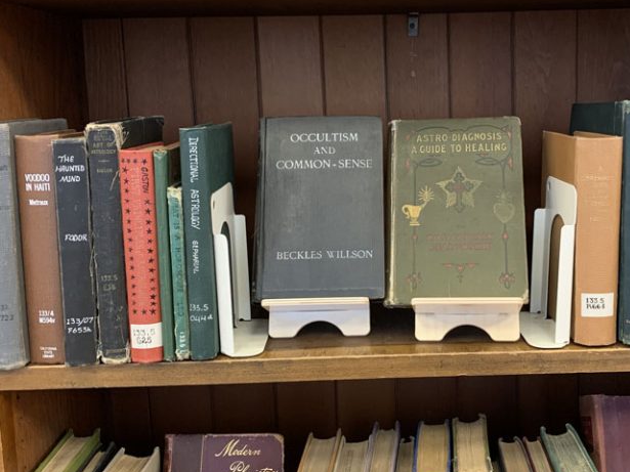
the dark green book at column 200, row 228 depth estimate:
851mm
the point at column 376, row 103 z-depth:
1056mm
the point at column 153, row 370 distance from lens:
860mm
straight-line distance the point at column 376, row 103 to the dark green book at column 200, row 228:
279mm
